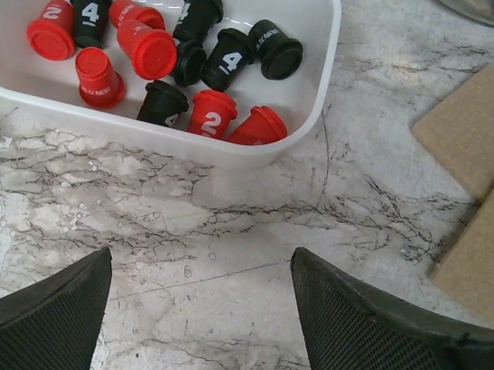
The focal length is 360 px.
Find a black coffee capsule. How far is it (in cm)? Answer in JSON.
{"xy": [280, 52], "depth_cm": 27.1}
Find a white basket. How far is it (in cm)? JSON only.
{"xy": [3, 61], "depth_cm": 26.6}
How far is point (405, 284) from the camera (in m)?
0.264
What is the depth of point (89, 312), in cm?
12.0
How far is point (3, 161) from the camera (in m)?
0.286
